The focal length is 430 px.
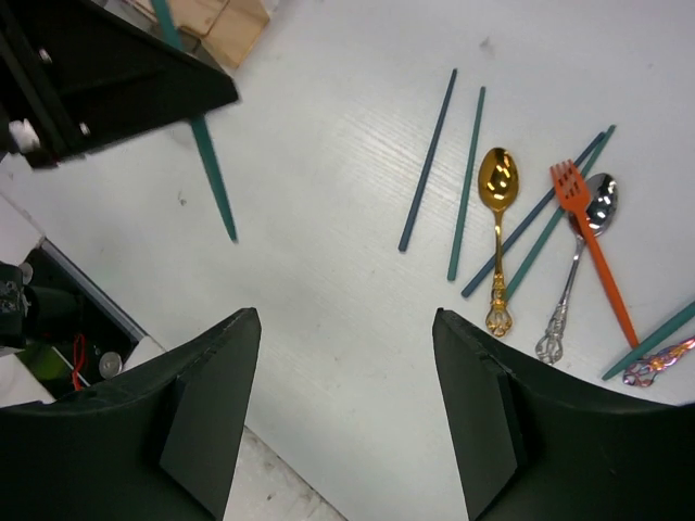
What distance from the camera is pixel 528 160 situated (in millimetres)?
382

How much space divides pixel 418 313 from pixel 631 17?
1.067ft

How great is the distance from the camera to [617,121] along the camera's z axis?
366mm

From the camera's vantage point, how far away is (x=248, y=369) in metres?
0.14

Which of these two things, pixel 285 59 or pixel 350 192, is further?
pixel 285 59

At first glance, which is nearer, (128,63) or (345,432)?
(128,63)

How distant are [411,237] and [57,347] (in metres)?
0.41

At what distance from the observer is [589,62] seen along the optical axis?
0.38m

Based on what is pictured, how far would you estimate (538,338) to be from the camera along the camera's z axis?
355 mm

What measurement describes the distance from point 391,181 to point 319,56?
0.17m

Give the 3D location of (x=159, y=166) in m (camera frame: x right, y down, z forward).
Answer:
(-0.214, -0.107, 0.494)

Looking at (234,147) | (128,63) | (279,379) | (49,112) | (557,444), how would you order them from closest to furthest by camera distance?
(557,444)
(49,112)
(128,63)
(279,379)
(234,147)

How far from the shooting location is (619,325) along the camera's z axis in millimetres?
341

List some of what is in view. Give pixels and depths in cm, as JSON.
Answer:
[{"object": "orange fork", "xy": [586, 232], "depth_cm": 35.1}, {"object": "gold spoon", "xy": [498, 207], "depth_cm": 37.5}, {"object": "silver spoon", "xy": [552, 340], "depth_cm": 35.2}]

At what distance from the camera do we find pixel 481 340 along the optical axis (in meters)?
0.11

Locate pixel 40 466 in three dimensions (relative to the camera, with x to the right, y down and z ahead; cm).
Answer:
(-3.6, 2.5, 5.1)

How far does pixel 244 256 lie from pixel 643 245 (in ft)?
1.18

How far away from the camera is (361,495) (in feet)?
1.22
